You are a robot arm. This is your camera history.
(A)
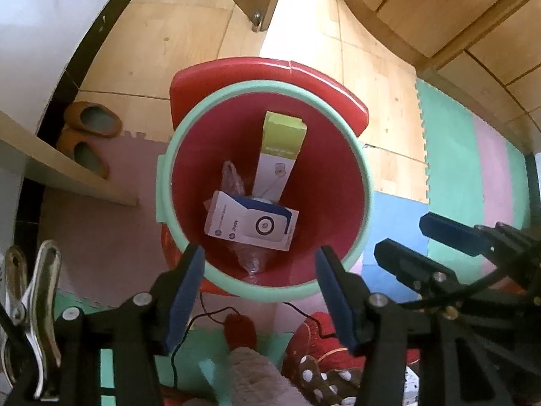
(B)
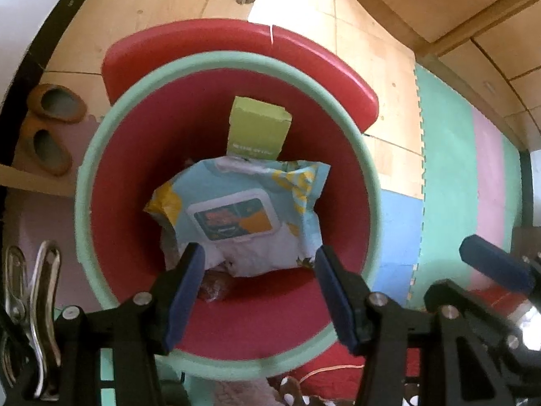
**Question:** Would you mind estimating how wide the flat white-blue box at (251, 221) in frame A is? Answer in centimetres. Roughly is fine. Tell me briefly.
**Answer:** About 8 centimeters, judging by the image.

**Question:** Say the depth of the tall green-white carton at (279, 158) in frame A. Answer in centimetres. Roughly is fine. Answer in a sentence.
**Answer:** It's about 36 centimeters away.

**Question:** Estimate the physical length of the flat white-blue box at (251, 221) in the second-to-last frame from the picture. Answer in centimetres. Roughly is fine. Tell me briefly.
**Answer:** About 15 centimeters.

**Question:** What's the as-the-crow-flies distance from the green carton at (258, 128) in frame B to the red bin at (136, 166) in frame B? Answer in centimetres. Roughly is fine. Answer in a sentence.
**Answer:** My estimate is 12 centimeters.

